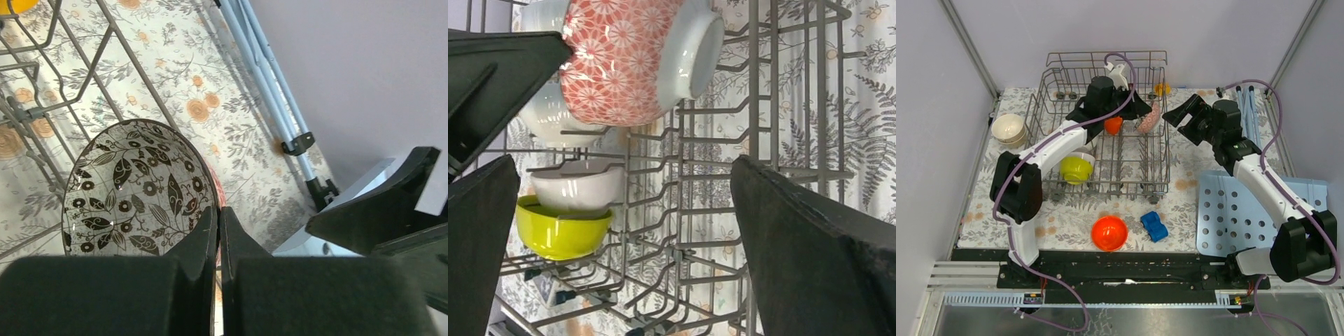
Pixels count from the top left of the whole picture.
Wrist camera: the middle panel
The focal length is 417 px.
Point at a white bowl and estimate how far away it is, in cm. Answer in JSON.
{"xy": [575, 189], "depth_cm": 42.9}
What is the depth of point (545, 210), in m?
0.452
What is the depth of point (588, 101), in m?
0.214
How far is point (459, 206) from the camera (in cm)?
9.8
